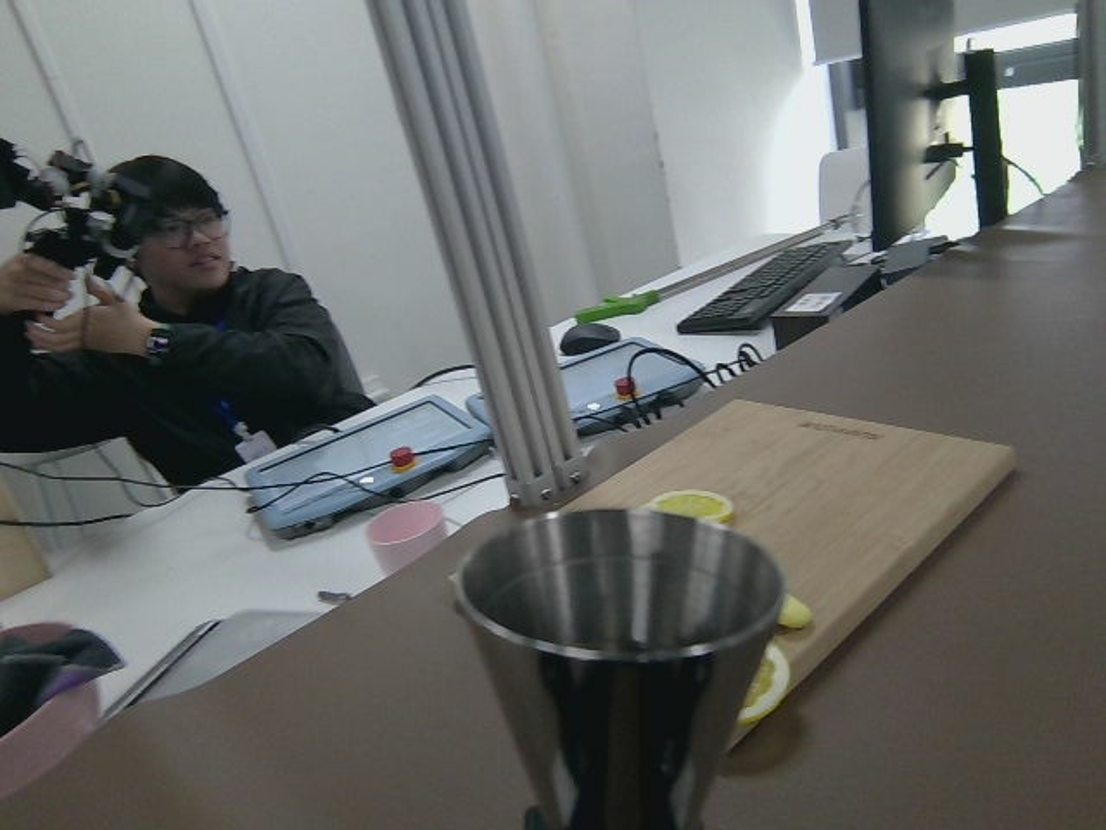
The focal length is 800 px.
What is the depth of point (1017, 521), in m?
0.505
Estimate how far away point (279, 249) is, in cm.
249.2
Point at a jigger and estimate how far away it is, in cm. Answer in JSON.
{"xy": [624, 623], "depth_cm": 13.1}
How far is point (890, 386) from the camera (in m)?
0.728
